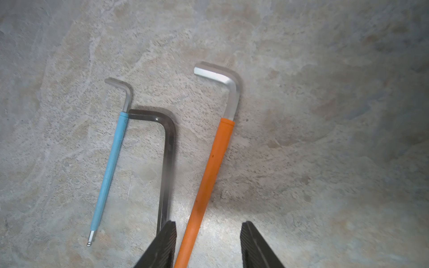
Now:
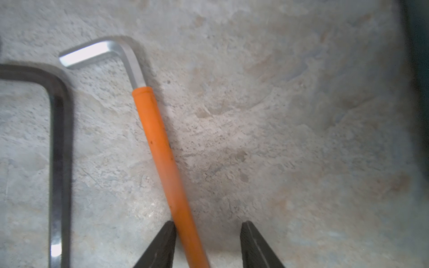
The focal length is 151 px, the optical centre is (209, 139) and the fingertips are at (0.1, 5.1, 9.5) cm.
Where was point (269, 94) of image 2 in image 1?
[332, 130]
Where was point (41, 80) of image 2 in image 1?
[156, 118]
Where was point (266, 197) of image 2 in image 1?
[327, 216]
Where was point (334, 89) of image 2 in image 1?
[397, 127]
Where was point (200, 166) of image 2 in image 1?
[269, 186]
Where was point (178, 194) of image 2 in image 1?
[250, 206]
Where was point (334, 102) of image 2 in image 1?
[397, 138]
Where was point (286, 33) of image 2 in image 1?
[349, 80]
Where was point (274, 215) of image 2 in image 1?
[334, 232]
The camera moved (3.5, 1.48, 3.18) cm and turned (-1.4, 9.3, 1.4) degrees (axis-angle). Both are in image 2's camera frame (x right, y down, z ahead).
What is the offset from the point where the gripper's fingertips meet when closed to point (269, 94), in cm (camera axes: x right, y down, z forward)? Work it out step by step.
In image 1: (332, 130)
Lens distortion: small
Without the rotation = (332, 130) rotated by (1.4, -9.3, -1.4) degrees = (296, 125)
Disparity in y = 125 - 94 = 31 px
Pixels from centre = 125 - 139 = -14 px
Depth = (focal length * move down - pixels from centre * move ahead) / disparity = (151 * 1.48 - (-14) * 3.18) / 31 = (223.48 - (-44.52)) / 31 = 268 / 31 = 8.6 cm
Right of the camera = (x - centre x) * depth / focal length = (269 - 209) * 8.6 / 151 = 3.4 cm
Down from the camera = (y - centre y) * depth / focal length = (94 - 139) * 8.6 / 151 = -2.6 cm
From the fingertips = (right, down, depth) - fingertips = (3.4, -2.6, 8.6) - (0.1, 5.1, 9.5) = (3.3, -7.7, -0.9) cm
If I closed now, would that point be between the fingertips? no
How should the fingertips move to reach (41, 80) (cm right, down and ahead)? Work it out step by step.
In image 1: (156, 118)
Lens distortion: small
Without the rotation = (156, 118) rotated by (1.4, -9.3, -1.4) degrees = (126, 114)
Disparity in x = 126 - 41 = 85 px
Pixels from centre = 126 - 209 = -83 px
Depth = (focal length * move right - pixels from centre * move ahead) / disparity = (151 * 3.5 - (-83) * 3.18) / 85 = (528.5 - (-263.94)) / 85 = 792.44 / 85 = 9.3 cm
Right of the camera = (x - centre x) * depth / focal length = (41 - 209) * 9.3 / 151 = -10.3 cm
Down from the camera = (y - centre y) * depth / focal length = (80 - 139) * 9.3 / 151 = -3.6 cm
From the fingertips = (right, down, depth) - fingertips = (-10.3, -3.6, 9.3) - (0.1, 5.1, 9.5) = (-10.4, -8.7, -0.2) cm
If I closed now, would that point be between the fingertips? no
